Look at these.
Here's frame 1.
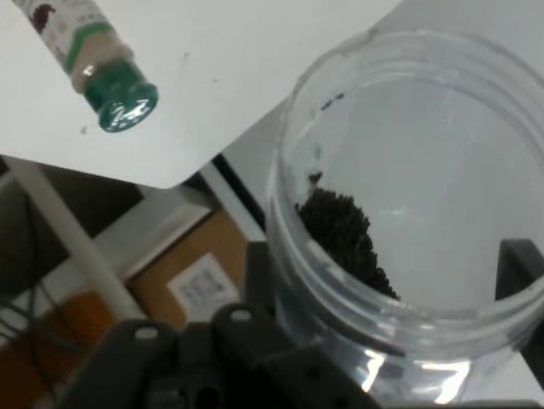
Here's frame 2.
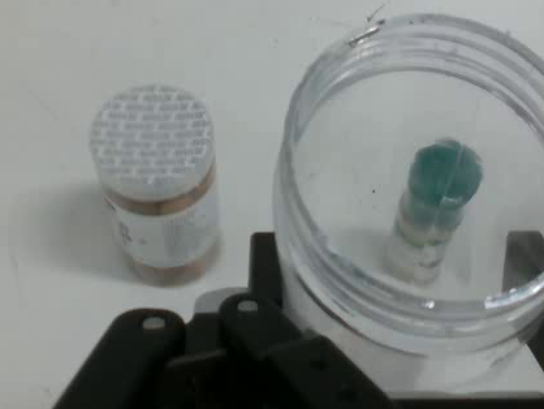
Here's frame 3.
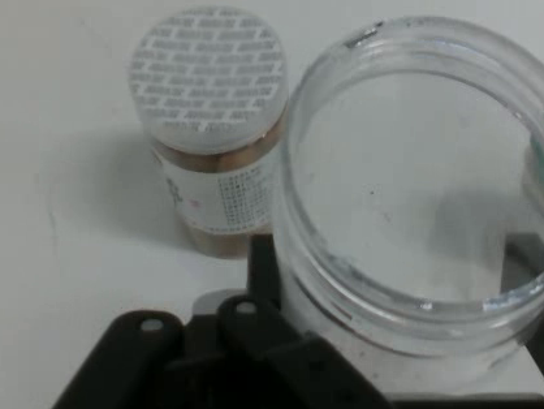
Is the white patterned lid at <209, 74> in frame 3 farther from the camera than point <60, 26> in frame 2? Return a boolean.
false
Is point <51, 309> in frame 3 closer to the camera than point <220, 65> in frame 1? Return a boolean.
true
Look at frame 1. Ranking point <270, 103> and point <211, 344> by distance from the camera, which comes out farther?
point <270, 103>
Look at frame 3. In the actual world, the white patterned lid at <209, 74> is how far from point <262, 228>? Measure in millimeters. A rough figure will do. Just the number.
94
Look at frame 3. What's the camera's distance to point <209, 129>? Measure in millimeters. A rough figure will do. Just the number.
298
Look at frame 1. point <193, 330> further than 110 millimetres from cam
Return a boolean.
true
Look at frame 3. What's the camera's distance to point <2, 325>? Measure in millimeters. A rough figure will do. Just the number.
389
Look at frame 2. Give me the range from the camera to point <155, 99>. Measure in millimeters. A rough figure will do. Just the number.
412
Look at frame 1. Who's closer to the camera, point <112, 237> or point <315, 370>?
point <315, 370>
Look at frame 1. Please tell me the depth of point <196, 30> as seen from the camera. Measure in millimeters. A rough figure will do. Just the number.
620
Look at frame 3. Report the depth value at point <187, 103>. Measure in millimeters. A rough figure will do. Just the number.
304
